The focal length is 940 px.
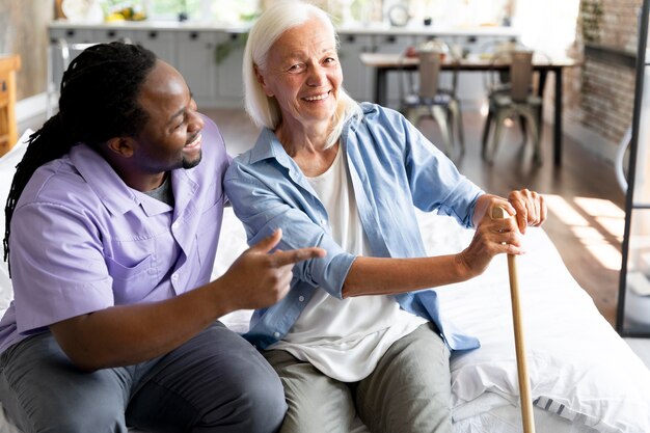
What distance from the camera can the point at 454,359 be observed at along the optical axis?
6.53 feet

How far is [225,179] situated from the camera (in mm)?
1941

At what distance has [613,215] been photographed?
5.11 metres

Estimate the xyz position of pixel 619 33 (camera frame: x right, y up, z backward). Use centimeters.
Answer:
(201, 125, -643)

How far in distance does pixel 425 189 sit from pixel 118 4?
8097 millimetres

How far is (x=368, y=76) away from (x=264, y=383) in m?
7.73

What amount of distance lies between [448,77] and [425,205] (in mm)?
7340

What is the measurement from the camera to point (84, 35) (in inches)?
359

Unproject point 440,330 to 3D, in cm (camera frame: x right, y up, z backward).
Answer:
(24, -24, -196)

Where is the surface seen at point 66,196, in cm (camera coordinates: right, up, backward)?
(-45, 3, -164)

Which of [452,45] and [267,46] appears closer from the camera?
[267,46]

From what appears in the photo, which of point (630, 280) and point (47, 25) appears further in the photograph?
point (47, 25)

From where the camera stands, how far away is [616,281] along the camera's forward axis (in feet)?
13.0

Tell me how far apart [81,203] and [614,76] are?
217 inches

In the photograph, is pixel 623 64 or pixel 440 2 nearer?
pixel 623 64

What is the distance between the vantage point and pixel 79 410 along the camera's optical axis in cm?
156

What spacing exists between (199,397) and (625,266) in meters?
2.02

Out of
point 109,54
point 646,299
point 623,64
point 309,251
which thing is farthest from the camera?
point 623,64

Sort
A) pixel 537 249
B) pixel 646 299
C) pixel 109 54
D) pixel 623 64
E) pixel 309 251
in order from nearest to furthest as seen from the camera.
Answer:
pixel 309 251 → pixel 109 54 → pixel 537 249 → pixel 646 299 → pixel 623 64

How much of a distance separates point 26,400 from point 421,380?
710 millimetres

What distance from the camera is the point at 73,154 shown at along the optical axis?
68.3 inches

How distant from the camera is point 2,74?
4418mm

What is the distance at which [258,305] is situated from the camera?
4.85 feet
